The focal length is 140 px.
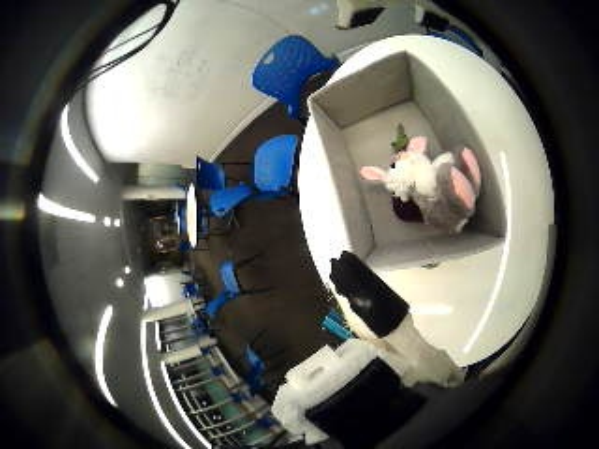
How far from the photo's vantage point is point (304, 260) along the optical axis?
148.6 cm

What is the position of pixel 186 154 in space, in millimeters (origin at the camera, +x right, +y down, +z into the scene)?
(-2563, -1553, 2515)

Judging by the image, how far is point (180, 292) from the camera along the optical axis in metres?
4.604

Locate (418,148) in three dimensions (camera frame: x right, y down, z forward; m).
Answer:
(0.203, -0.122, 0.172)

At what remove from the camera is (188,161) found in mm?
2858

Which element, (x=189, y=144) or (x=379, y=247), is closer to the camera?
(x=379, y=247)

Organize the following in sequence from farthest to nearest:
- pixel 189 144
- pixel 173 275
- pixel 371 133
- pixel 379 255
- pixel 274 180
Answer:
1. pixel 173 275
2. pixel 189 144
3. pixel 274 180
4. pixel 371 133
5. pixel 379 255

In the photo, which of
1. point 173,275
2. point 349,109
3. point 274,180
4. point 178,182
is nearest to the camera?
point 349,109

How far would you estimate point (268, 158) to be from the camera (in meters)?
1.024

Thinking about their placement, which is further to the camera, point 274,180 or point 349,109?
point 274,180

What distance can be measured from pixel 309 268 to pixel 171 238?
287.79 inches

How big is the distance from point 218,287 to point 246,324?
1404 millimetres

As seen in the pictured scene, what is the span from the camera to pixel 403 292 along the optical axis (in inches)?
10.21

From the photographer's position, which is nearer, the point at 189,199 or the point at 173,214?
the point at 189,199

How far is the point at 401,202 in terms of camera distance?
229 millimetres

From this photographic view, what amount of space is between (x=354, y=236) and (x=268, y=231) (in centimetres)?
168.9

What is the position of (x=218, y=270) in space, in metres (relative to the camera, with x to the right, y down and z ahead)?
(-2.003, 1.234, 3.172)

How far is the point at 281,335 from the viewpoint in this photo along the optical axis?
1782 millimetres

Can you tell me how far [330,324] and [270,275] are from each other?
151.8 centimetres

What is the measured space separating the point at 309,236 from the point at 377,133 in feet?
1.106

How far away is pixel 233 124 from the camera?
2043 mm

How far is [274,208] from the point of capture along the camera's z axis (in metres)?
1.757

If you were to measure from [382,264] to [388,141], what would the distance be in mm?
278
